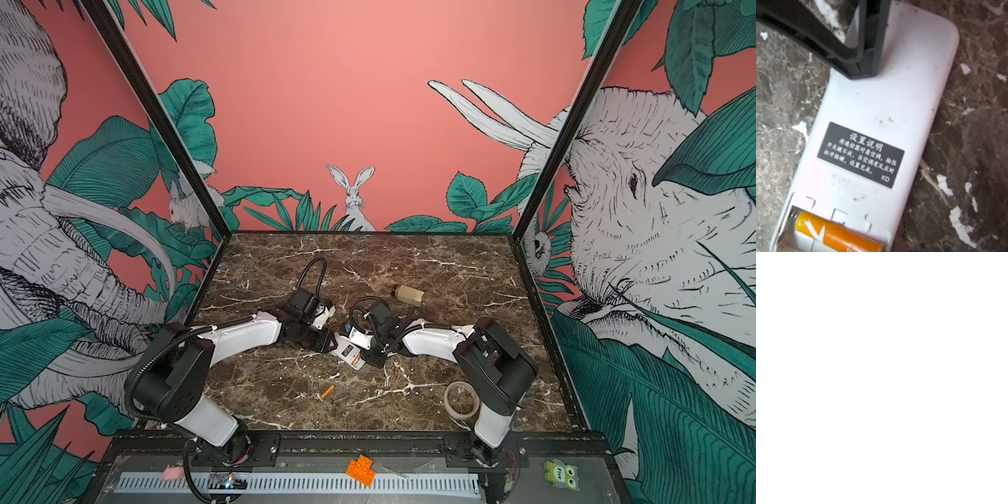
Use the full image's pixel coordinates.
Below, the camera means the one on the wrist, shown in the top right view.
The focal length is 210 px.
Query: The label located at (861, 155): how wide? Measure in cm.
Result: 1.7cm
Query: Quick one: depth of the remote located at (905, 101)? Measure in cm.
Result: 9.9cm
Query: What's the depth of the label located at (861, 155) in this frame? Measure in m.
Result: 0.097m
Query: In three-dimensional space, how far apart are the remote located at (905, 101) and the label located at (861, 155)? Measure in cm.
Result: 3.1cm
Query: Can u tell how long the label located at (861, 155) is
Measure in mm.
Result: 37mm
